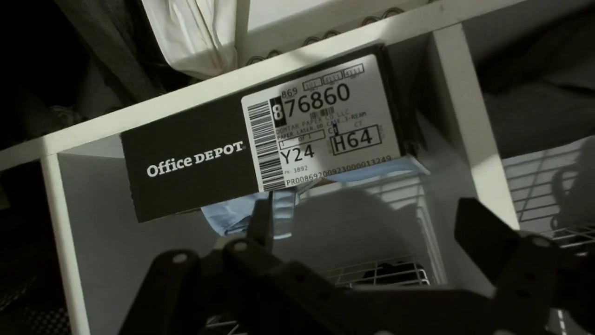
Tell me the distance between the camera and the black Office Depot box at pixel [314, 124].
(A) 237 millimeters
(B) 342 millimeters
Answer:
(A) 237 millimeters
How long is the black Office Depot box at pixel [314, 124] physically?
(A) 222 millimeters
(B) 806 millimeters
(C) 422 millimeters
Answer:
(A) 222 millimeters
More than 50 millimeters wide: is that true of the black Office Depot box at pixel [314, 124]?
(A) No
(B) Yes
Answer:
(B) Yes
